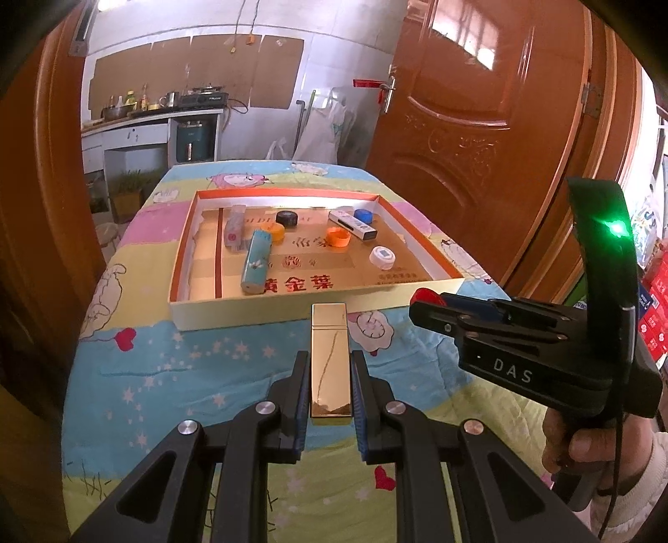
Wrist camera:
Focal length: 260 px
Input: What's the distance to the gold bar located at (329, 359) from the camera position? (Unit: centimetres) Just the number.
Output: 11.2
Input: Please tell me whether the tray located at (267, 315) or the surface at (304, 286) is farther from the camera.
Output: surface at (304, 286)
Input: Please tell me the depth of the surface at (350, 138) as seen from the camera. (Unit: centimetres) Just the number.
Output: 152.0
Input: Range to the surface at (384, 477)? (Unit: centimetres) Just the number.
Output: 13.2
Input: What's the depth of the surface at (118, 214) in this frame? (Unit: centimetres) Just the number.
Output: 128.8
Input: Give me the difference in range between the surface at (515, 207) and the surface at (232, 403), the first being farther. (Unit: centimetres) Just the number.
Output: 34.6
